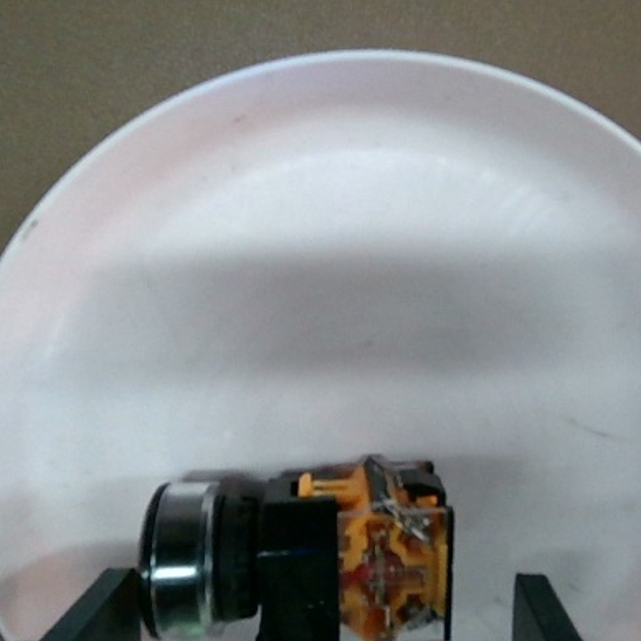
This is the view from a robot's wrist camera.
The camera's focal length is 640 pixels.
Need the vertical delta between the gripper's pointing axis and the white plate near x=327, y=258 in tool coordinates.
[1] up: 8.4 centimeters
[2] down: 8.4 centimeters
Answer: [1] up: 8.4 centimeters
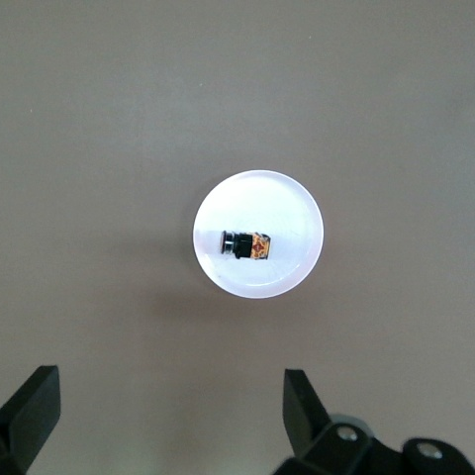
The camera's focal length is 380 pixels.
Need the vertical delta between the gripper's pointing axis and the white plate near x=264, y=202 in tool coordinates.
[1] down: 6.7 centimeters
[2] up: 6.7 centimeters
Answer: [2] up: 6.7 centimeters
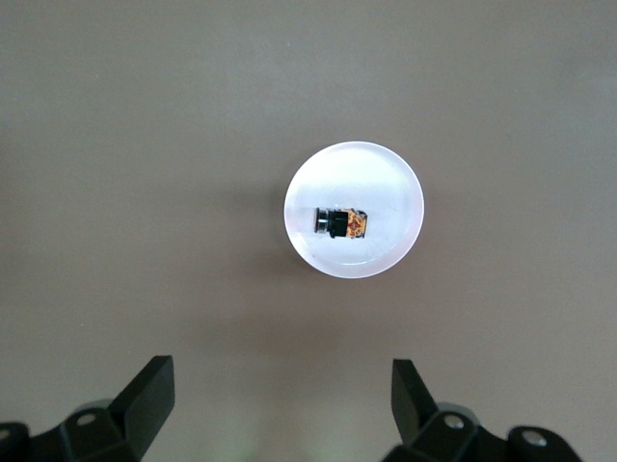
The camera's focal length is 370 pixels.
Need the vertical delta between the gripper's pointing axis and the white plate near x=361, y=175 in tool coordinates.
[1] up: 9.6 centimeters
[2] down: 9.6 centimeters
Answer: [1] up: 9.6 centimeters
